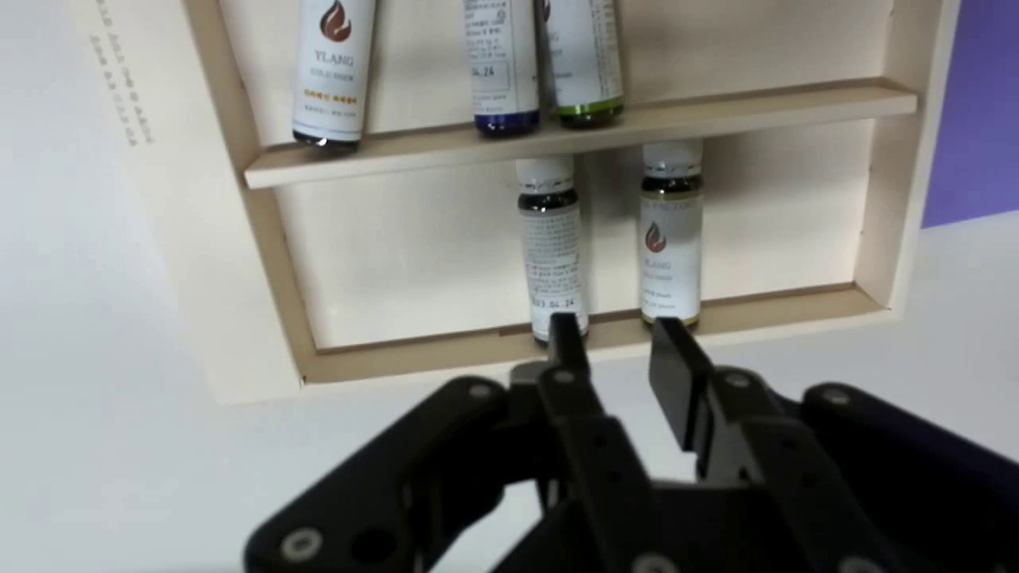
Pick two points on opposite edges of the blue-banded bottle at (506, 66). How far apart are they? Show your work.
Actual size ≈ 2.3 cm
Edges: (471, 69), (537, 65)
Size in pixels = √((537 - 471)² + (69 - 65)²) = 66 px
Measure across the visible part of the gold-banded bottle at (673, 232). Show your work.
Actual size ≈ 2.4 cm
Edges: (638, 232), (701, 232)
Size in pixels = 701 - 638 = 63 px
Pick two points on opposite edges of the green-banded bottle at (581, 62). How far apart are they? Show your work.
Actual size ≈ 2.5 cm
Edges: (549, 65), (621, 59)
Size in pixels = √((621 - 549)² + (65 - 59)²) = 72 px
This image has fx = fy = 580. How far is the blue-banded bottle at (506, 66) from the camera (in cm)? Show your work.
Depth = focal length × actual size / size in pixels = 580 × 2.3 / 66 = 20.2 cm
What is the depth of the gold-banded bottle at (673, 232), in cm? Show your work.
Depth = focal length × actual size / size in pixels = 580 × 2.4 / 63 = 22.1 cm
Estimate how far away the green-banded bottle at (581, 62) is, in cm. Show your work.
Depth = focal length × actual size / size in pixels = 580 × 2.5 / 72 = 20.1 cm
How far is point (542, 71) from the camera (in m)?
0.216
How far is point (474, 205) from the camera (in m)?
0.239
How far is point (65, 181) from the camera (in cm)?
22.4
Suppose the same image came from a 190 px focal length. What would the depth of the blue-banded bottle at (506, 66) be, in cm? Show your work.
Depth = focal length × actual size / size in pixels = 190 × 2.3 / 66 = 6.6 cm
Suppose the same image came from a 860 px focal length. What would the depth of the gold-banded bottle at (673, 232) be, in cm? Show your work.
Depth = focal length × actual size / size in pixels = 860 × 2.4 / 63 = 32.8 cm
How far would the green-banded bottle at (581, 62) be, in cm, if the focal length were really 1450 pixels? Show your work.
Depth = focal length × actual size / size in pixels = 1450 × 2.5 / 72 = 50.3 cm
